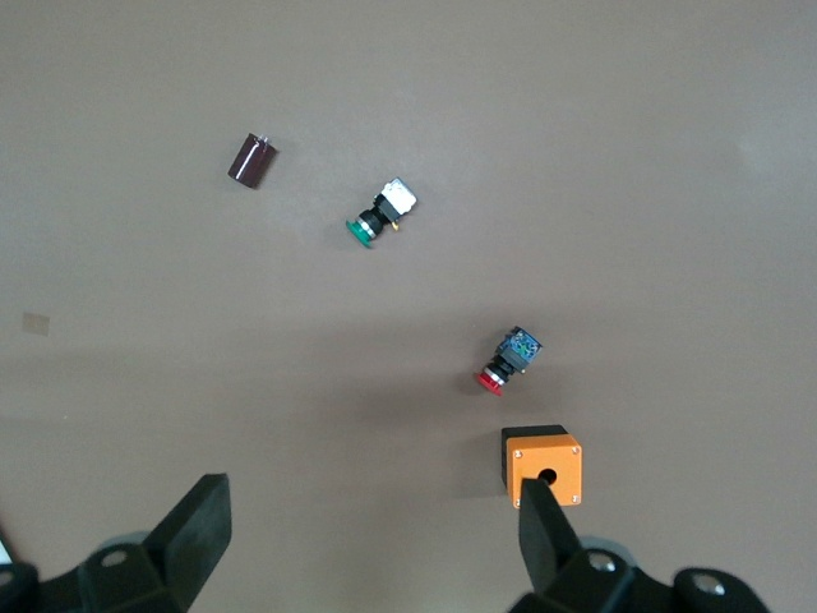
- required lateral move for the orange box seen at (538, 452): right
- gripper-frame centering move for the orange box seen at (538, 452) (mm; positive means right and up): 152, -141
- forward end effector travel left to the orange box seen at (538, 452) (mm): 360
